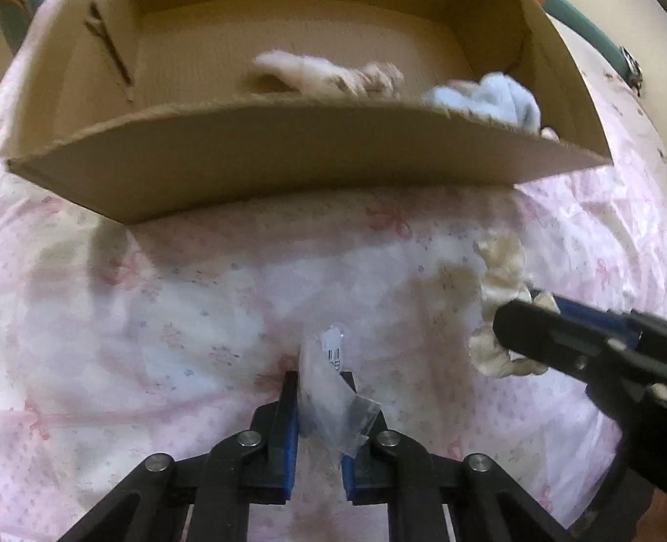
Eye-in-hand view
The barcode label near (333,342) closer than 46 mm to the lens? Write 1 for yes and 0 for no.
0
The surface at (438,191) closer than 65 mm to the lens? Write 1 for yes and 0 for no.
0
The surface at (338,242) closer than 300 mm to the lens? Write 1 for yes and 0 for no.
1
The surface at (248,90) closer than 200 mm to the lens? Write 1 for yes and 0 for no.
1
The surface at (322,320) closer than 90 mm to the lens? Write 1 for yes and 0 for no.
0
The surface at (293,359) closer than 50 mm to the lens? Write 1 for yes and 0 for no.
0
